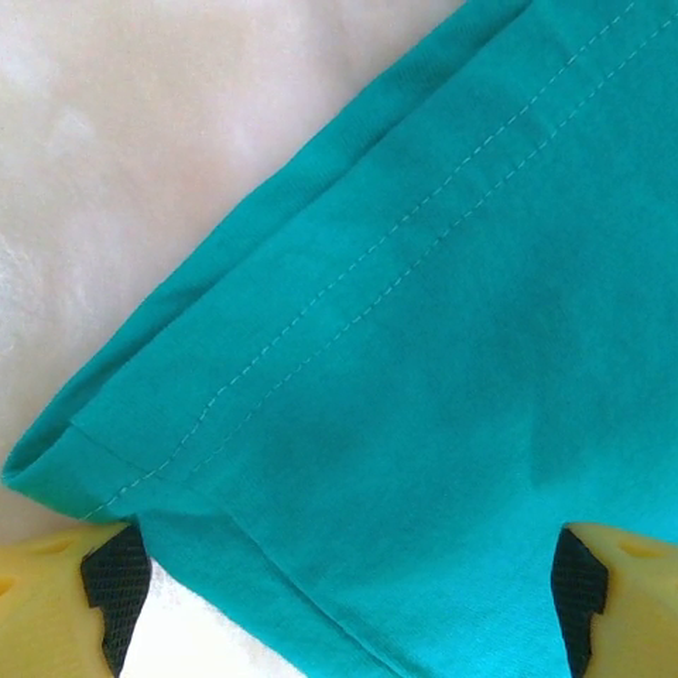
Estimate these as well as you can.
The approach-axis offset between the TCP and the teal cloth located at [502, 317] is 2.0 centimetres.
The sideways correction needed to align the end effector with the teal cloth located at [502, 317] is 2.7 centimetres to the right.
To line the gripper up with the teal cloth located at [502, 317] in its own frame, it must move 3.3 centimetres up.
